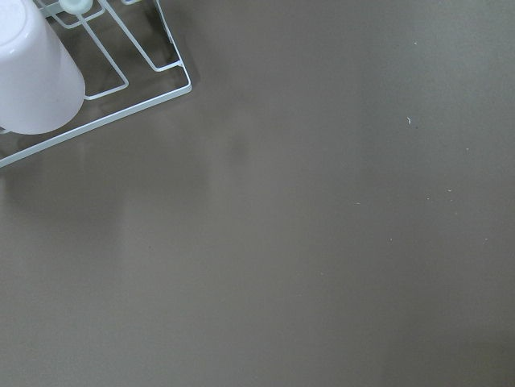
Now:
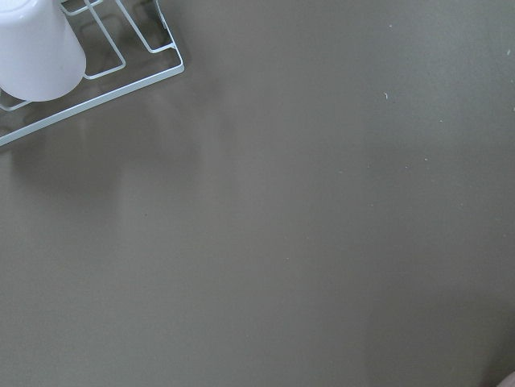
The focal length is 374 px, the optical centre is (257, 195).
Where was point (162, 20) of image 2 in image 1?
[168, 34]
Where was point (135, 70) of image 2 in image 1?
[139, 89]
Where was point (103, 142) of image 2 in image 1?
[104, 167]
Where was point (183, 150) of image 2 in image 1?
[190, 177]
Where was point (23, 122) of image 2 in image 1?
[18, 146]
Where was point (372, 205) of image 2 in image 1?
[391, 240]
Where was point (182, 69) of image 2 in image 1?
[189, 89]
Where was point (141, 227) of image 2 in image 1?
[144, 261]
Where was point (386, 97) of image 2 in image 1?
[409, 121]
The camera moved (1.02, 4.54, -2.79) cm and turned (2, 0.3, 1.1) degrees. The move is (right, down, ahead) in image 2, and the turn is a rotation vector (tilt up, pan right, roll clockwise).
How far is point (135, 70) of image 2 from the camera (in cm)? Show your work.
In image 1: (139, 89)
Lens distortion: small
Without the rotation = (139, 89) rotated by (-2, -0.3, -1.1) degrees = (136, 105)
Parallax in y = 105 − 70 = 35 px
Pixels from centre = 105 − 195 = -90 px
Depth = (focal length × move down − pixels from centre × move ahead) ÷ parallax = (374 × 4.54 − (-90) × (-2.79)) ÷ 35 = (1697.96 − 251.1) ÷ 35 = 1446.86 ÷ 35 = 41.3 cm
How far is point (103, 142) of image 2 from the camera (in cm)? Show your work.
In image 1: (104, 167)
Lens distortion: small
Without the rotation = (104, 167) rotated by (-2, -0.3, -1.1) degrees = (102, 183)
Parallax in y = 183 − 142 = 41 px
Pixels from centre = 183 − 195 = -12 px
Depth = (focal length × move down − pixels from centre × move ahead) ÷ parallax = (374 × 4.54 − (-12) × (-2.79)) ÷ 41 = (1697.96 − 33.48) ÷ 41 = 1664.48 ÷ 41 = 40.6 cm
